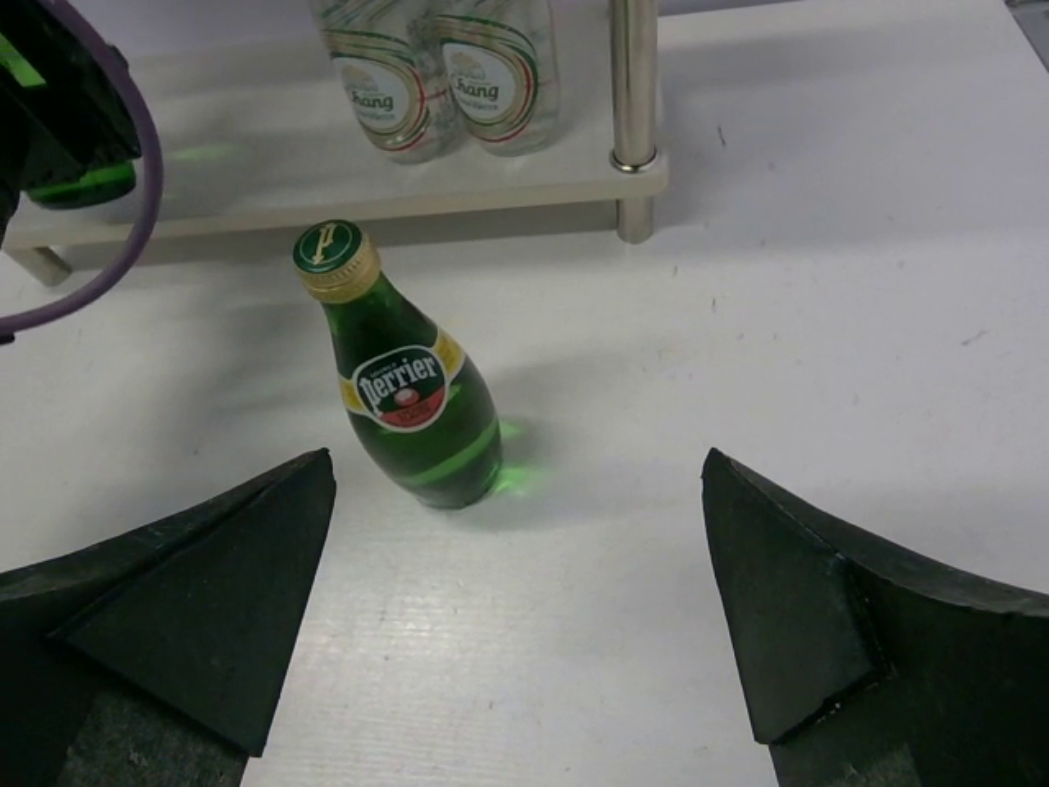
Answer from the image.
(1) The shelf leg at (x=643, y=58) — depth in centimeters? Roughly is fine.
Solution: Somewhere near 33 cm.
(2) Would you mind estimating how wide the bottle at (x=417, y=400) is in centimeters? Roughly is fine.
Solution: About 5 cm.
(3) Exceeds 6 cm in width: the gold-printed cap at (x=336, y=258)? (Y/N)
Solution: N
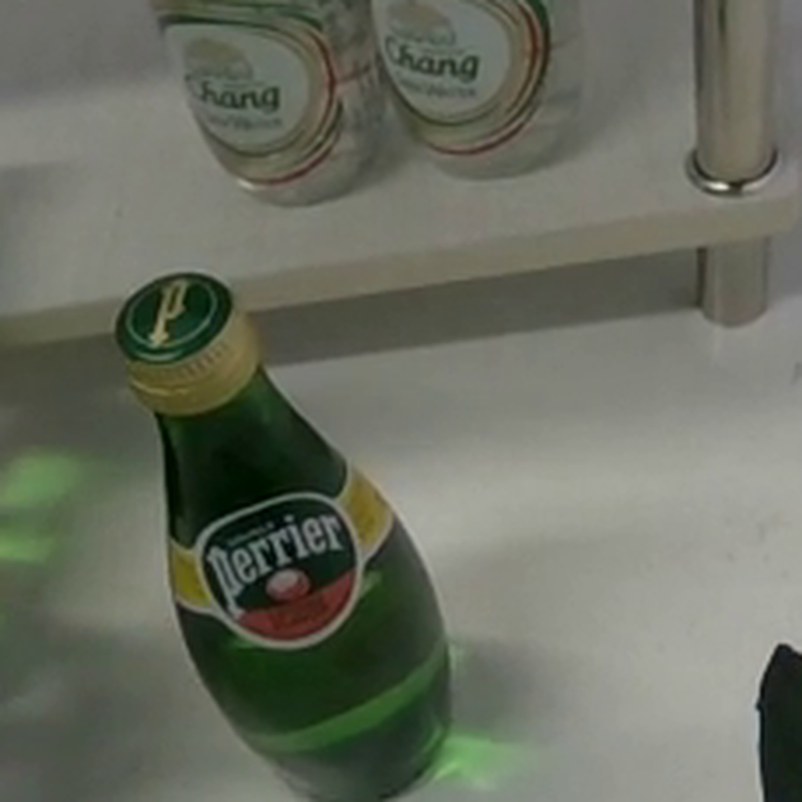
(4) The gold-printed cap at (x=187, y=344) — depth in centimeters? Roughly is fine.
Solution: Somewhere near 28 cm.
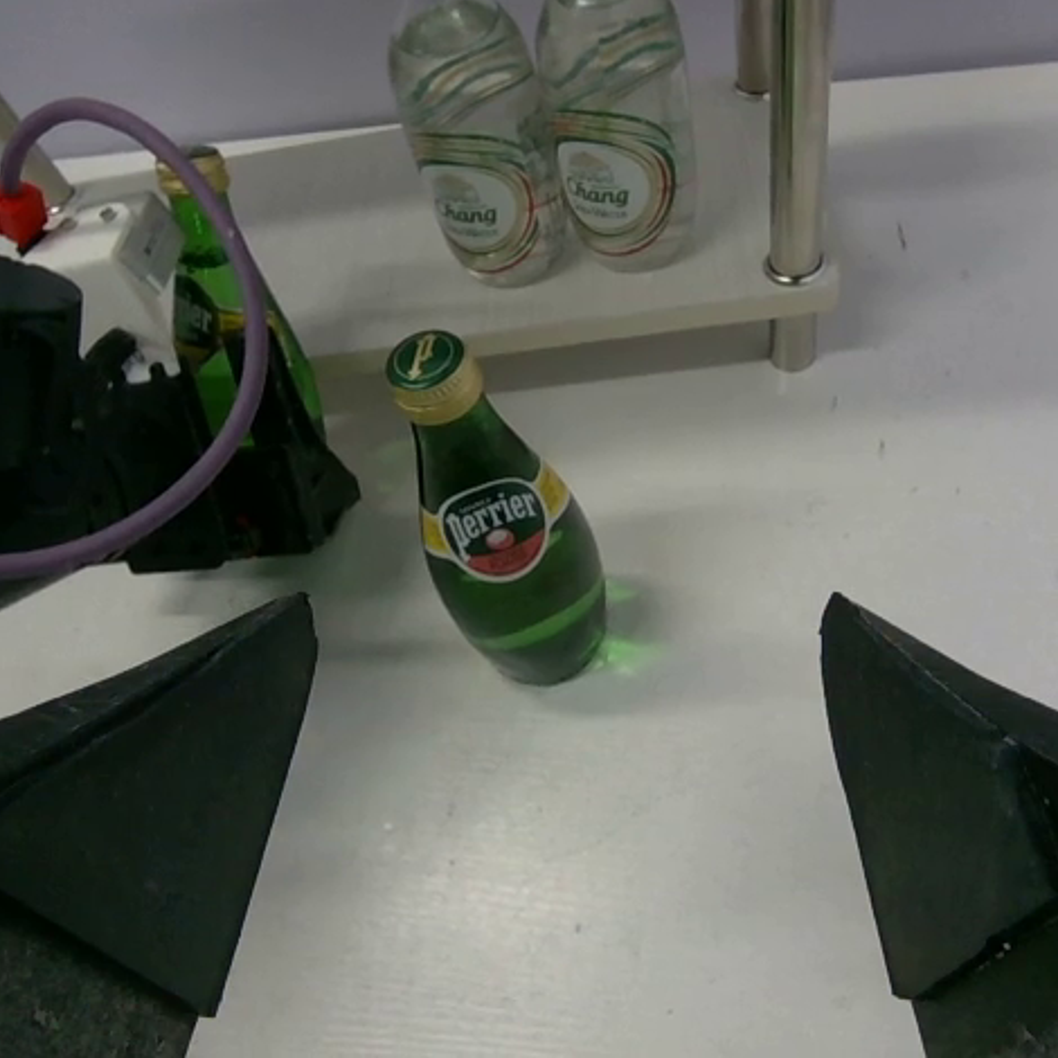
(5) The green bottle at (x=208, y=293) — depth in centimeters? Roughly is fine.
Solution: Somewhere near 36 cm.
